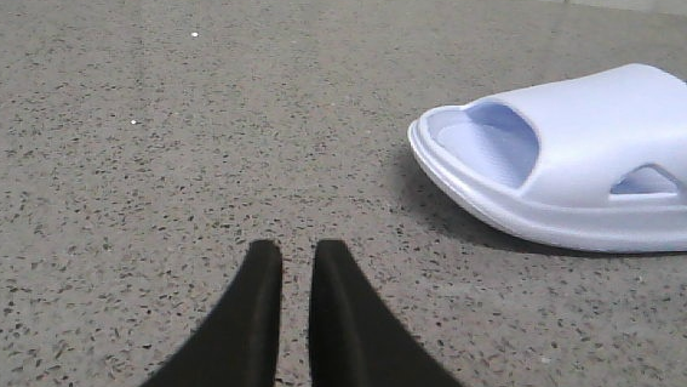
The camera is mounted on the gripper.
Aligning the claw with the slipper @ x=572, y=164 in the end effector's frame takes 0.11 meters right and 0.03 meters down.
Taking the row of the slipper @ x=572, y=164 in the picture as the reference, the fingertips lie below it.
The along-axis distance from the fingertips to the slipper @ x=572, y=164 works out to 0.12 meters.
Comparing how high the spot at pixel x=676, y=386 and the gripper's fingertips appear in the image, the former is lower.
